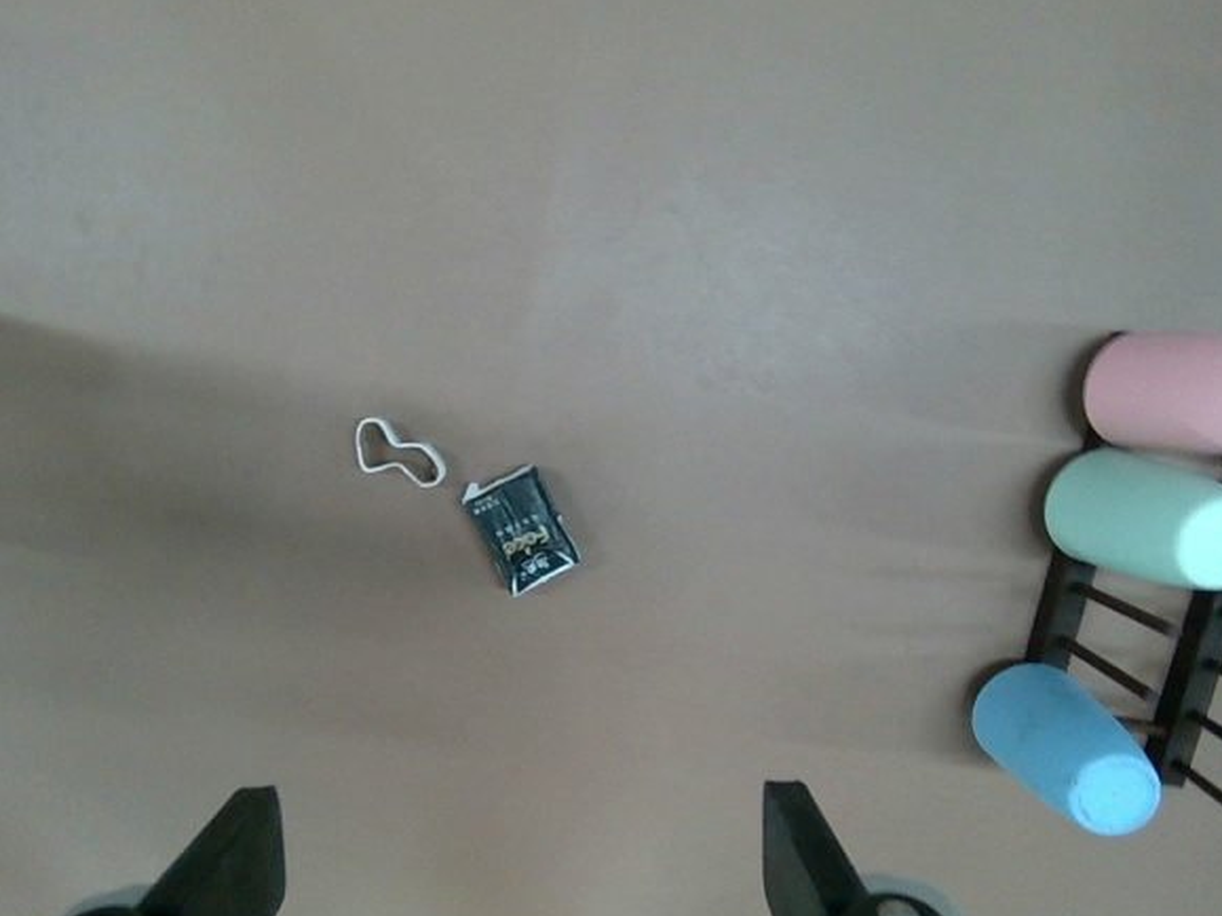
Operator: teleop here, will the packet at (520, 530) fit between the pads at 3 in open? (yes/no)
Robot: Yes
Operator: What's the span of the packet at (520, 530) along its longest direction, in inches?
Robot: Taking its longest dimension, the packet at (520, 530) measures about 3.0 in.
